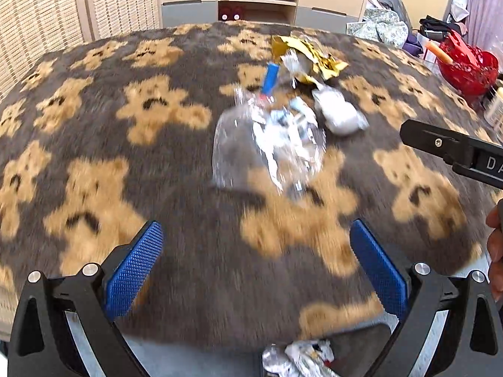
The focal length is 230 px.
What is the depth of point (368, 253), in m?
0.085
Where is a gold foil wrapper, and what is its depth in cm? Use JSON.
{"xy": [312, 56], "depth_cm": 26.3}
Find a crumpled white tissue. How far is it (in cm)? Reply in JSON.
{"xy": [338, 113], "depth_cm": 21.8}
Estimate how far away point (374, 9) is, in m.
1.300
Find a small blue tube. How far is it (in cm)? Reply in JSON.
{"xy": [269, 77], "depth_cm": 25.9}
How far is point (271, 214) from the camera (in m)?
0.173
